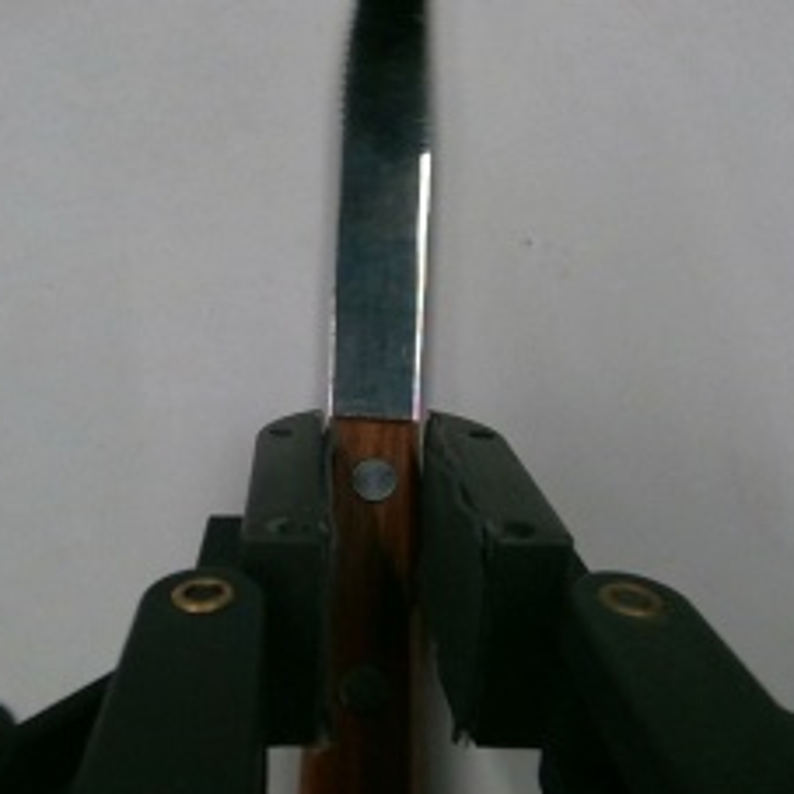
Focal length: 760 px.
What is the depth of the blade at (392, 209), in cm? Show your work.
Physical span ~ 1.2 cm
Edges: (339, 206), (427, 211)
Span in pixels = sqrt((427 - 339)**2 + (211 - 206)**2) = 88 px
Depth = focal length * physical span / span in pixels = 760 * 1.2 / 88 = 10.4 cm
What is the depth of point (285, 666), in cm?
7.2
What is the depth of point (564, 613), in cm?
6.7
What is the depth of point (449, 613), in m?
0.076
